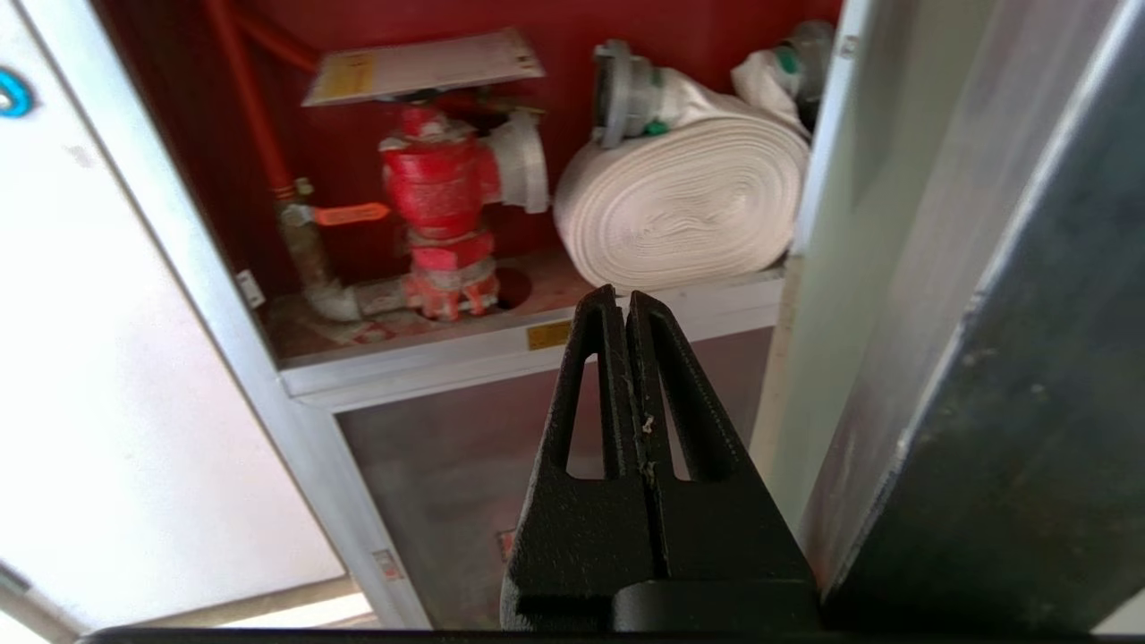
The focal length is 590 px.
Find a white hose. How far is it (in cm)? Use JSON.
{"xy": [677, 202], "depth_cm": 64.0}
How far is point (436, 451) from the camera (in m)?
0.742
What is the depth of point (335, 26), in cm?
56.6
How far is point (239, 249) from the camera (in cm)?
57.3
